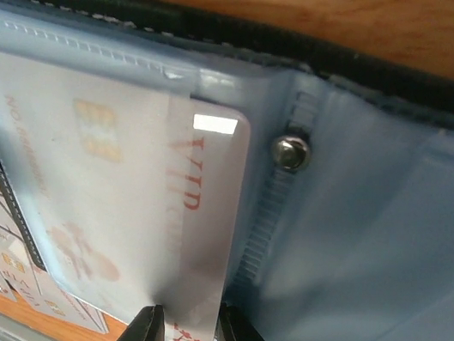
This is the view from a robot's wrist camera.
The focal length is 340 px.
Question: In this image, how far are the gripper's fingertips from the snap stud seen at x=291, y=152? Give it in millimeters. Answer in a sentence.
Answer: The straight-line distance between the gripper tips and the snap stud seen at x=291, y=152 is 62 millimeters.

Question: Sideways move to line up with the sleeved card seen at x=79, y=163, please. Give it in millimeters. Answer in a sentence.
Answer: The arm's lateral step to align the jaws with the sleeved card seen at x=79, y=163 is 22 millimeters to the left.

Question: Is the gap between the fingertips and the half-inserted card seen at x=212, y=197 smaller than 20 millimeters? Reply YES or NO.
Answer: NO

